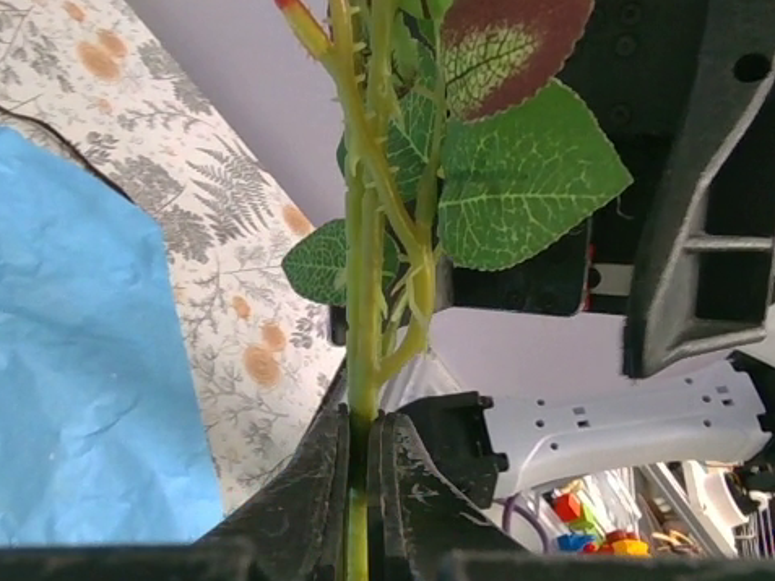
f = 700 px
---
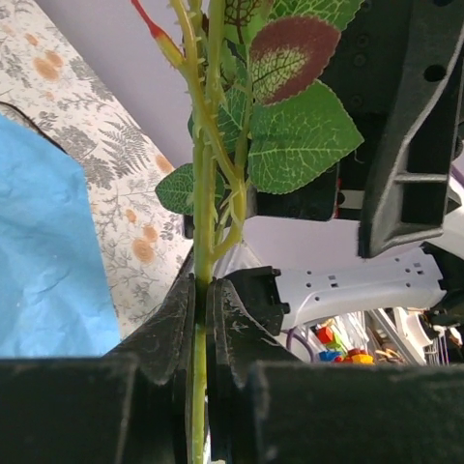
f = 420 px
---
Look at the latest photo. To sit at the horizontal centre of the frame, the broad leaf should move left.
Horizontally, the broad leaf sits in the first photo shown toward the right.
